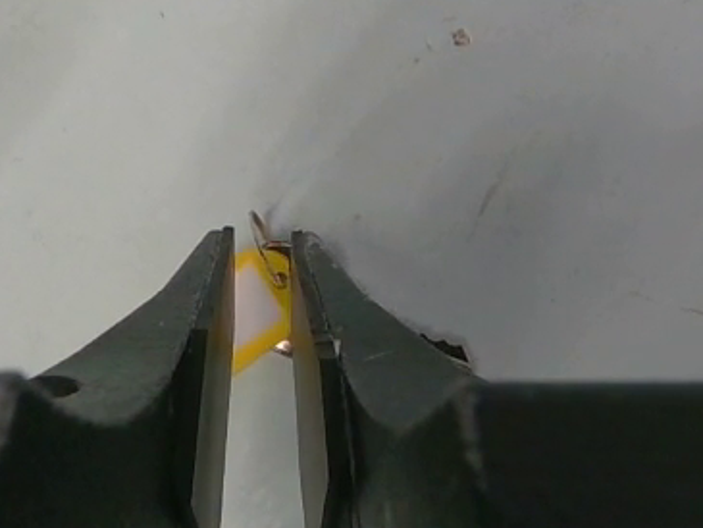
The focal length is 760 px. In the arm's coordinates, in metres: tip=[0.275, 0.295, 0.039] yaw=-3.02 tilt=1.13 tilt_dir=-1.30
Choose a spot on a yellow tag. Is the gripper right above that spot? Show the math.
Yellow tag: at (260, 303)
Spot straight below the gripper: (297, 261)
Offset right in the picture ≈ -0.008 m
Offset up in the picture ≈ -0.010 m
Picture right, in the arm's axes = (cos(yaw), sin(yaw)) = (cos(-3.02), sin(-3.02)) = (-0.993, -0.121)
Picture up, in the arm's axes = (-sin(yaw), cos(yaw)) = (0.121, -0.993)
Move = offset right * picture right + offset up * picture up = -0.008 * (-0.993, -0.121) + (-0.010) * (0.121, -0.993) = (0.007, 0.011) m
Target = tip + move = (0.275, 0.295) + (0.007, 0.011) = (0.282, 0.306) m
Distance to move = sqrt(0.007^2 + 0.011^2) = 0.013 m
Lined up (within 0.02 m)? 0.013 < 0.02, so yes
